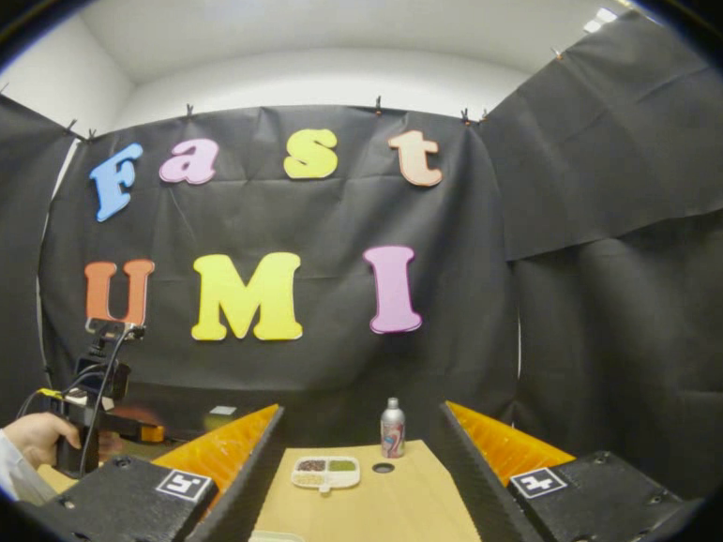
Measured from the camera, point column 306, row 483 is 0.495 metres away.
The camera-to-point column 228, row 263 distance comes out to 0.863 metres.
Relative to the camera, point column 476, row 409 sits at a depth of 0.853 metres.
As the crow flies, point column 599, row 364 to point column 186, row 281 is 1.220 metres.
